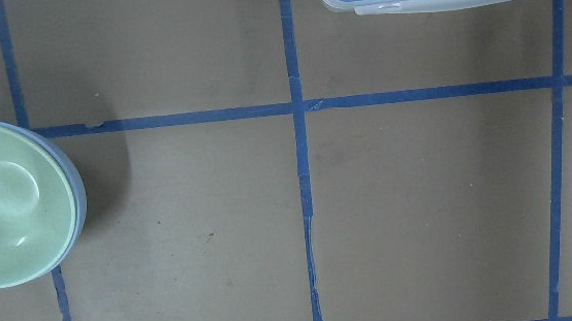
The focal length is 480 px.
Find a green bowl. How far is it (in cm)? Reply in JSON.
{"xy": [32, 195], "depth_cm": 42.7}
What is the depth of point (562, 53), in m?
0.428
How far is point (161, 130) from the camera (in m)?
0.433
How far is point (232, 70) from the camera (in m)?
0.422
